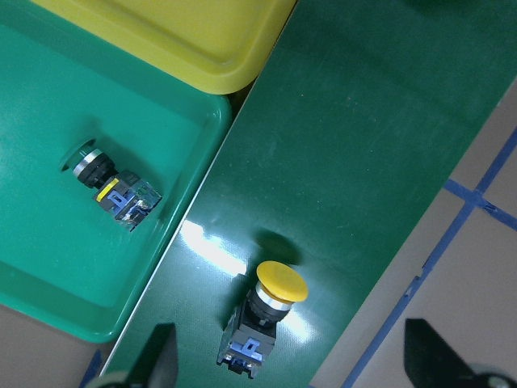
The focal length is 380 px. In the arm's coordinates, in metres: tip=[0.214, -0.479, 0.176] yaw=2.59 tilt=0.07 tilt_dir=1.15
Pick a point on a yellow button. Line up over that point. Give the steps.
Yellow button: pixel (280, 279)
Where the gripper would land: (275, 245)
Gap right in the image ≈ 0.002 m
Gap up in the image ≈ -0.017 m
Image right, in the arm's axes = (cos(yaw), sin(yaw)) = (cos(2.59), sin(2.59)) = (-0.852, 0.524)
Image up, in the arm's axes = (-sin(yaw), cos(yaw)) = (-0.524, -0.852)
Move = gap right × image right + gap up × image up = 0.002 × (-0.852, 0.524) + (-0.017) × (-0.524, -0.852) = (0.007, 0.016) m
New position = tip + move = (0.214, -0.479) + (0.007, 0.016) = (0.221, -0.463) m
Distance to move = √(0.007² + 0.016²) = 0.017 m
Lined up to begin with (within 0.02 m)? 0.017 < 0.02, so yes
